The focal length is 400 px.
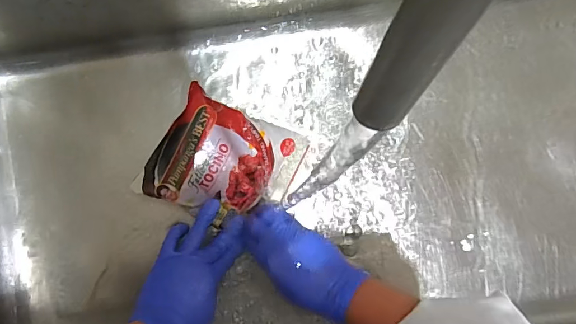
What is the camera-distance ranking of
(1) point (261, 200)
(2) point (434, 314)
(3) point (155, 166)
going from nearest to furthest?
(2) point (434, 314)
(3) point (155, 166)
(1) point (261, 200)

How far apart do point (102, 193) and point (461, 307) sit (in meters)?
0.37

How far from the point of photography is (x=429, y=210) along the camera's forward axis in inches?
20.14

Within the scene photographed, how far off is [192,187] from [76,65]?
0.677 feet

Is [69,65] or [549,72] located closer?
[69,65]

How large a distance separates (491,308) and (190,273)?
26.4cm

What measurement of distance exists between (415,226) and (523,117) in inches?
7.30

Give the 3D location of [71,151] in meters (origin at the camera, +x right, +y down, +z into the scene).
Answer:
(-0.259, -0.013, 0.434)

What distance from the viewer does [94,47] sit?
448 millimetres

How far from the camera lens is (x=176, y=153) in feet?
1.38

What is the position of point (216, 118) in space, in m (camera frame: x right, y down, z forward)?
(-0.081, -0.047, 0.426)

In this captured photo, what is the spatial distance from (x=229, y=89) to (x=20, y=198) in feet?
0.92

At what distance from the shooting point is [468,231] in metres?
0.52

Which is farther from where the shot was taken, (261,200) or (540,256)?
(540,256)

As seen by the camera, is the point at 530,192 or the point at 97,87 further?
the point at 530,192

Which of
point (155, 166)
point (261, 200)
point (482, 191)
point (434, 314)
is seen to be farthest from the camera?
point (482, 191)

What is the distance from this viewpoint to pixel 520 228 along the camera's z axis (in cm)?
52.7

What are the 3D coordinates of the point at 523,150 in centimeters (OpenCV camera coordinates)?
(27.4, -1.3, 53.3)

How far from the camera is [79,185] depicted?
1.428 ft

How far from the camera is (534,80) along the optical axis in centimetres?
53.5

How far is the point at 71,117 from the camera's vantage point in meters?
0.43

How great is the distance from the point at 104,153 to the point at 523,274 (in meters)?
0.52

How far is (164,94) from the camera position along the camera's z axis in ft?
1.50
